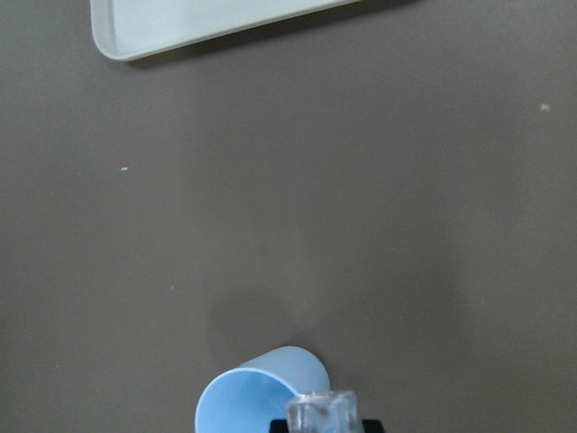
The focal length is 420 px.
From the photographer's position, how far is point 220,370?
0.343 metres

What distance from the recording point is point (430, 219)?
29.2 cm

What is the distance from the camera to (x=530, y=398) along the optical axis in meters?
0.271

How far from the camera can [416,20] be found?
0.975 ft

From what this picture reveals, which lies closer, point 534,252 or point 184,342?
point 534,252

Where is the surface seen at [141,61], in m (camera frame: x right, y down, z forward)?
(-0.132, -0.137, 0.372)

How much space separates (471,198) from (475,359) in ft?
0.359

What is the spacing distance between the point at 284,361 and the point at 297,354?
0.029m

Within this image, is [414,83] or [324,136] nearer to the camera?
[414,83]

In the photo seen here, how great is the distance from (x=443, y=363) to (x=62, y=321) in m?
0.340

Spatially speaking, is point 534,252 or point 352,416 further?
point 534,252

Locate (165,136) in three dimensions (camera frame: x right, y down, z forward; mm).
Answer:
(-108, -69, 363)

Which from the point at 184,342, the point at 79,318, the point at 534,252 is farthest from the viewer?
the point at 79,318

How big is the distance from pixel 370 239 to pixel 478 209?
0.075 m

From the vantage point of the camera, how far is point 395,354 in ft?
0.980

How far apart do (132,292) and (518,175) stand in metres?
0.321

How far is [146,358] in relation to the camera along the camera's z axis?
36.6 cm

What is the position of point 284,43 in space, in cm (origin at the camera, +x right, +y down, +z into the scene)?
(-0.4, -13.5, 32.9)

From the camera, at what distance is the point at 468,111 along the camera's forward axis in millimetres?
286

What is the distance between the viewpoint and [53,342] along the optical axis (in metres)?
0.400

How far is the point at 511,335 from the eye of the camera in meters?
0.275

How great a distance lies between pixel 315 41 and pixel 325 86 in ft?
0.117

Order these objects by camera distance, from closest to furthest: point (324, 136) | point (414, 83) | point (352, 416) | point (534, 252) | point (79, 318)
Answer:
point (352, 416) < point (534, 252) < point (414, 83) < point (324, 136) < point (79, 318)
